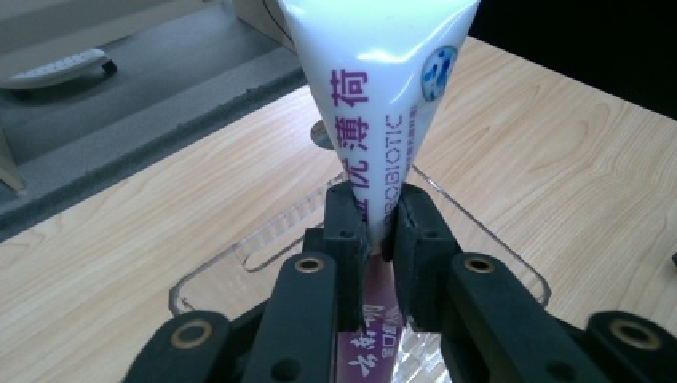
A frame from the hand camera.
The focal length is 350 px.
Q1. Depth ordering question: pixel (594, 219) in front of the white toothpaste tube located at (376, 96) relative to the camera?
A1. No

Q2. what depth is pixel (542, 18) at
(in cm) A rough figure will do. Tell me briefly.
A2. It's roughly 93 centimetres from the lens.

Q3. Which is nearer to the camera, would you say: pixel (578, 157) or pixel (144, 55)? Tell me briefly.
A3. Pixel (578, 157), by the look of it.

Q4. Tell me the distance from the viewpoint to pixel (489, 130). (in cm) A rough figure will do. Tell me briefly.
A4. Around 33 centimetres.

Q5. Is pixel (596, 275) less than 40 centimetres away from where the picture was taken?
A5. Yes

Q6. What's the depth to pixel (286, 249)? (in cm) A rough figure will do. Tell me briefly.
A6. The camera is 15 centimetres from pixel (286, 249).

